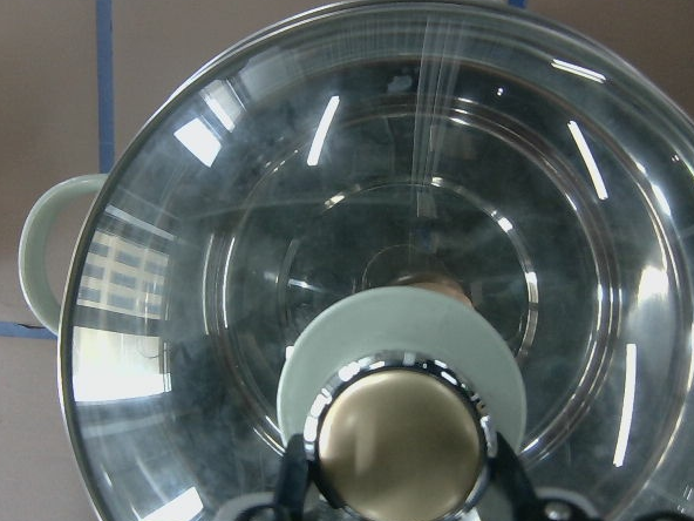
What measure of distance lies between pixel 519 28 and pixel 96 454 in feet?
0.685

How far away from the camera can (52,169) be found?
34.2 cm

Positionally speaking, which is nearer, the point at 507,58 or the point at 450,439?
the point at 450,439

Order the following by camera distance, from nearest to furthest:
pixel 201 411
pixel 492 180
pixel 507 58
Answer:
pixel 507 58 < pixel 201 411 < pixel 492 180

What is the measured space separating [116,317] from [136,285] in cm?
1.4

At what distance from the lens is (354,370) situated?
0.135 metres

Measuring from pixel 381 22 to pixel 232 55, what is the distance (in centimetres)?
5.1

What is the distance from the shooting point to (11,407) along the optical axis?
364 mm

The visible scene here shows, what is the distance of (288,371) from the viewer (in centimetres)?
15.4

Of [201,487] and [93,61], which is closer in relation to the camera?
[201,487]

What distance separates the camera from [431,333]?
0.148 meters

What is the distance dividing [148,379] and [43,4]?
25.5cm

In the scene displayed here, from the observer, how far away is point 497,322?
0.899ft

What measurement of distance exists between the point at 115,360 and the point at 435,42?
0.550ft

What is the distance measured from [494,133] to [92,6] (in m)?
0.255

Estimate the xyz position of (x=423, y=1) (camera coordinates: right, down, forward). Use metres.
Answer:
(0.025, -0.084, 0.175)

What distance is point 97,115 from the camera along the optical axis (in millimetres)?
335

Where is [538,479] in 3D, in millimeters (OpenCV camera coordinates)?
(87, 99, 243)

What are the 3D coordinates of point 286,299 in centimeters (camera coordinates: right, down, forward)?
(-3.1, 2.0, 28.0)

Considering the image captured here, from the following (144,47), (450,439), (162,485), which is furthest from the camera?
(144,47)

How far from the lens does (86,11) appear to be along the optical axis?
0.329 metres

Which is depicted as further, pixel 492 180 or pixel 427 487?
pixel 492 180

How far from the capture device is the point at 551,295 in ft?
0.880
